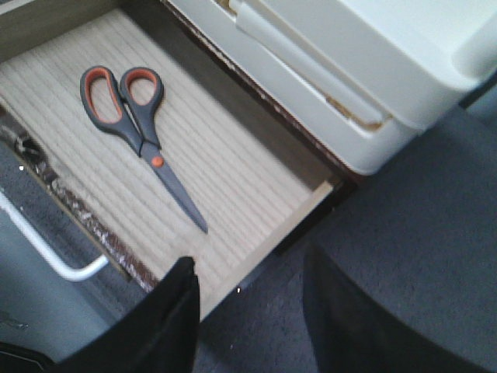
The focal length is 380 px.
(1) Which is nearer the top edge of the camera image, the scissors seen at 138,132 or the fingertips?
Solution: the scissors seen at 138,132
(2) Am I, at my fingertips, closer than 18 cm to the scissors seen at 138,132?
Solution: no
